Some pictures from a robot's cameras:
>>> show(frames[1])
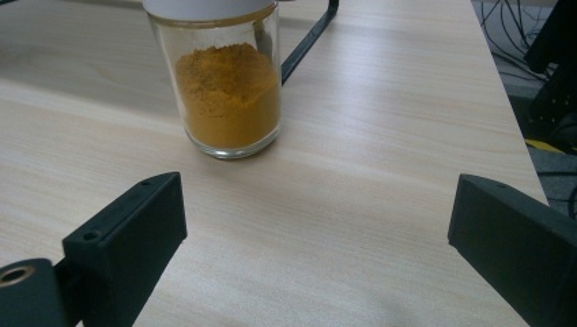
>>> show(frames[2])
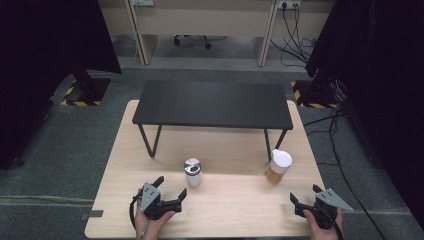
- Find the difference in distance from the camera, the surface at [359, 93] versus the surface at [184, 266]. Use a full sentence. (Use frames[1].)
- Measured from the camera, the surface at [359, 93] sits behind the surface at [184, 266] by 13.0 centimeters.
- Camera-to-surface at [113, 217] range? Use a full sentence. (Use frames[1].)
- Relative to the camera, the surface at [113, 217] sits at a depth of 6.2 centimeters.
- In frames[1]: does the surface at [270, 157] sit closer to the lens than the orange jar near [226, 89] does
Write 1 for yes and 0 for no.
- 0
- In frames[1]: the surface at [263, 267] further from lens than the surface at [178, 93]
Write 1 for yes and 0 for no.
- 0
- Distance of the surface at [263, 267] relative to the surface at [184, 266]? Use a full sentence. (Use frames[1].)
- Between the surface at [184, 266] and the surface at [263, 267], the distance is 4.6 centimeters.
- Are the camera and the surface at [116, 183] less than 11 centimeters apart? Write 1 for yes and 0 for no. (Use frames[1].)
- 0
